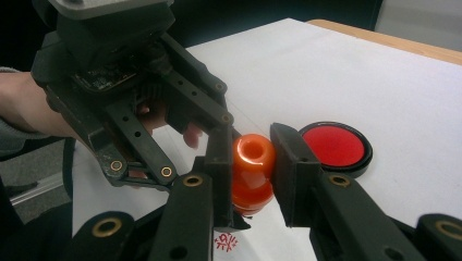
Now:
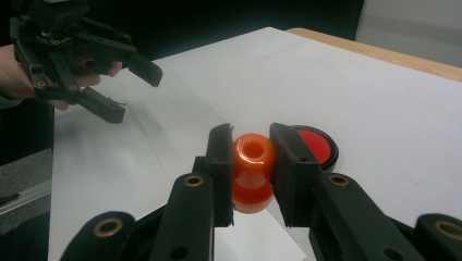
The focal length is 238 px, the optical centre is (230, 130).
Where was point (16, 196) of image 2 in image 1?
[35, 184]
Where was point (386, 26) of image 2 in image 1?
[408, 18]
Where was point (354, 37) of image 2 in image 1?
[374, 28]
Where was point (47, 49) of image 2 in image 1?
moved
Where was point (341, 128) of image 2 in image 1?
[373, 126]
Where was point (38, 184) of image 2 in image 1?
[55, 173]
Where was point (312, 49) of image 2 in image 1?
[336, 41]
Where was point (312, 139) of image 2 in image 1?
[343, 137]
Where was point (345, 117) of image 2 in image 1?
[377, 114]
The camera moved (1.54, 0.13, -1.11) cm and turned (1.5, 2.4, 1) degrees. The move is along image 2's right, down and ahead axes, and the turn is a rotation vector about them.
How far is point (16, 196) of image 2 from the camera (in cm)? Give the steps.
In image 1: (35, 184)
Lens distortion: small
Corrected for the turn = (35, 184) rotated by (-1.5, -2.4, -1) degrees = (17, 196)
Disparity in x = 17 - 16 = 1 px, too small to triangulate
Depth ~ 110.6 cm
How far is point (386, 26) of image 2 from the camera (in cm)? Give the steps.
In image 1: (408, 18)
Lens distortion: small
Corrected for the turn = (408, 18) rotated by (-1.5, -2.4, -1) degrees = (389, 26)
Disparity in x = 389 - 386 = 3 px, too small to triangulate
Depth ~ 142.5 cm
